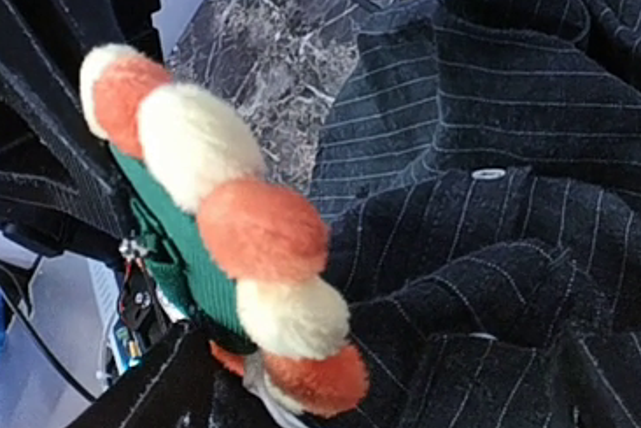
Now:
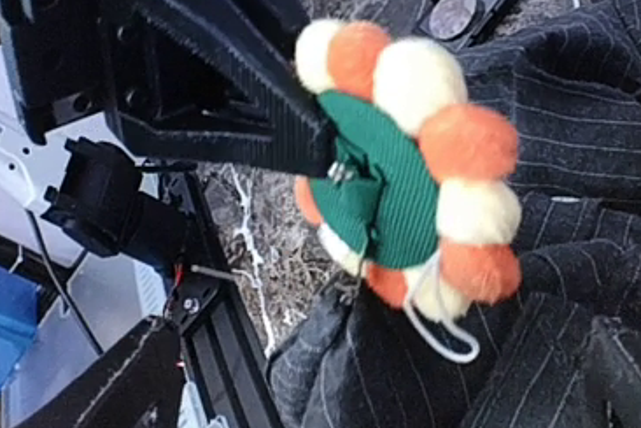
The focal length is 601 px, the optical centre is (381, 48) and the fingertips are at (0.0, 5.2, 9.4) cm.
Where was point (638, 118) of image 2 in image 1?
[578, 67]
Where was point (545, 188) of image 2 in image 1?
[477, 153]
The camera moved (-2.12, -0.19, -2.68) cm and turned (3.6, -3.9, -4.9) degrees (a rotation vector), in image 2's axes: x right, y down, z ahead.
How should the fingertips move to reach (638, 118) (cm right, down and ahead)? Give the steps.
Match in image 1: (578, 67)
Lens distortion: too large to triangulate
Depth ≈ 23.3 cm
Right of the camera ≈ 10.7 cm
Down from the camera ≈ 2.9 cm
Offset = (right, down, depth) - fingertips = (10.7, 2.9, 23.3) - (0.0, 5.2, 9.4) = (10.7, -2.3, 13.9) cm
If I closed now, would that point be between the fingertips? no
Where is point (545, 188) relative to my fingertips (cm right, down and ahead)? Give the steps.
Match in image 1: (477, 153)
Lens distortion: too large to triangulate
Depth ≈ 24.2 cm
Right of the camera ≈ 6.9 cm
Down from the camera ≈ 5.9 cm
Offset = (right, down, depth) - fingertips = (6.9, 5.9, 24.2) - (0.0, 5.2, 9.4) = (6.9, 0.7, 14.8) cm
If I closed now, would that point be between the fingertips? no
